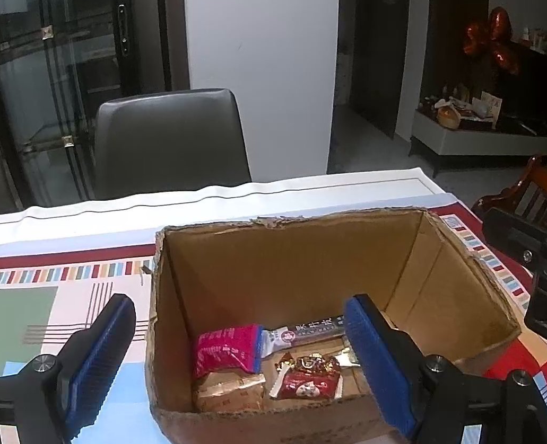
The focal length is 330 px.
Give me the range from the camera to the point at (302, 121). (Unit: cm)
roughly 133.4cm
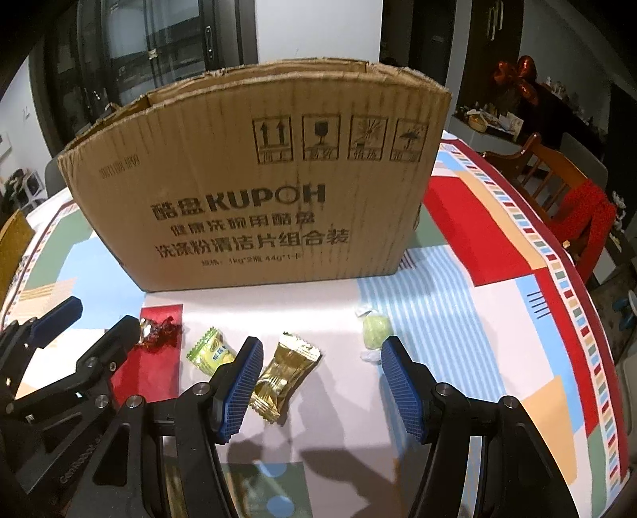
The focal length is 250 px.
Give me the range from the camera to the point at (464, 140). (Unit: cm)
roughly 166.8cm
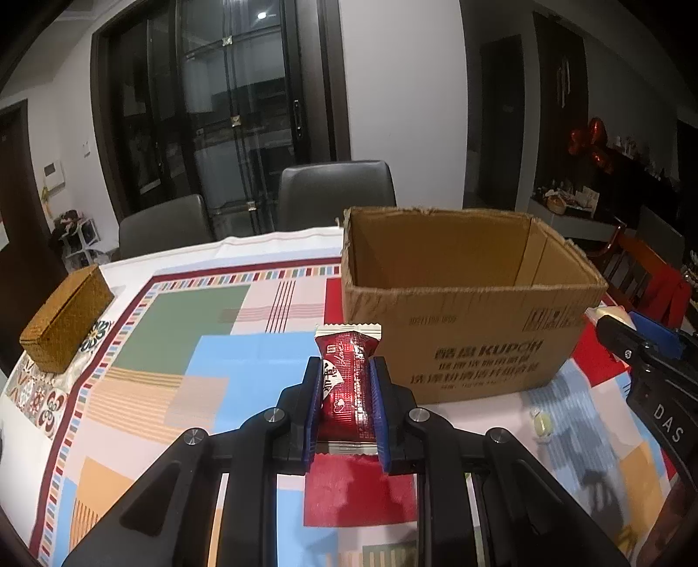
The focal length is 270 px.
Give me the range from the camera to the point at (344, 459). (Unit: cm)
roughly 21.3cm
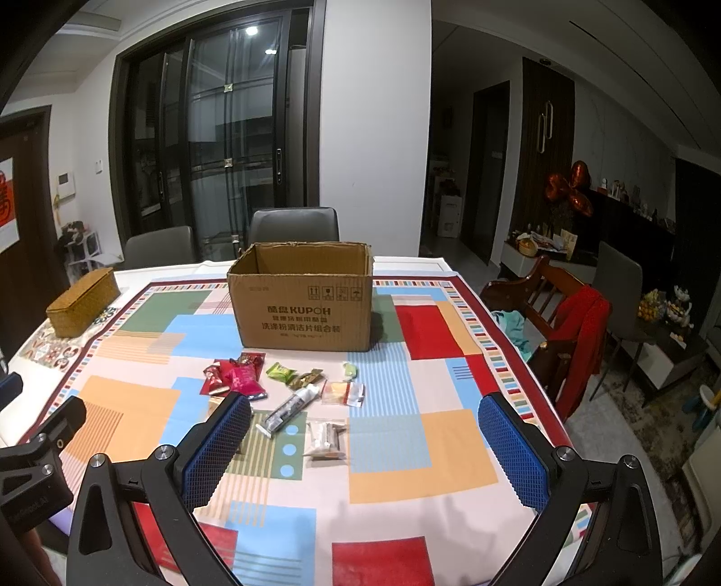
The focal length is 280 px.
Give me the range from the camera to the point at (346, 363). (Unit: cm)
roughly 44.6cm
